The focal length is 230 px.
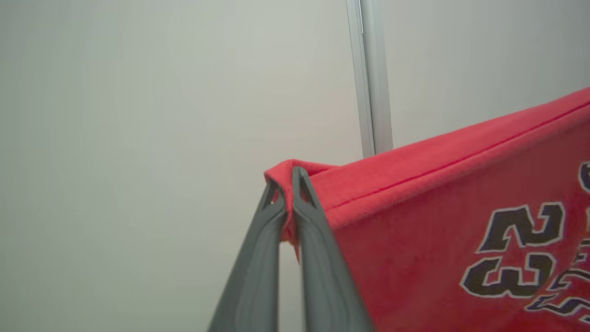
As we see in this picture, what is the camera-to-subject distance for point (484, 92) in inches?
19.57

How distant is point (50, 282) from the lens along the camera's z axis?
38.7cm

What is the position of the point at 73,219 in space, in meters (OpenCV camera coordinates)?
(-0.395, 0.107, 0.387)

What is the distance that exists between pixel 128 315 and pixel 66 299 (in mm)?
118

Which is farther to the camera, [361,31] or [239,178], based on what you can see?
[361,31]

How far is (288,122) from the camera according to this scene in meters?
0.445

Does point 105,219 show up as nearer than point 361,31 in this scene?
Yes

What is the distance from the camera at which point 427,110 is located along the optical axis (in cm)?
47.8

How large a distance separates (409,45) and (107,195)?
0.660m

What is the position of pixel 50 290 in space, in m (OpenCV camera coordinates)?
(-0.454, 0.244, 0.388)

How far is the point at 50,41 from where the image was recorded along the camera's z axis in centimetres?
36.5

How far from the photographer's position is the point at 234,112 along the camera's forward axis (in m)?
0.433

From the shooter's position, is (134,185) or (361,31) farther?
(361,31)

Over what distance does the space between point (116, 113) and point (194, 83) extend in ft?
0.477

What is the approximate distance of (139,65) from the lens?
40.0 cm

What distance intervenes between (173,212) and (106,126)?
0.634 feet

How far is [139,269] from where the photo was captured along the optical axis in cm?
41.2

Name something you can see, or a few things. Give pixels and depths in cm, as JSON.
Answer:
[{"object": "pale wall", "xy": [138, 138], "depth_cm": 39.9}]
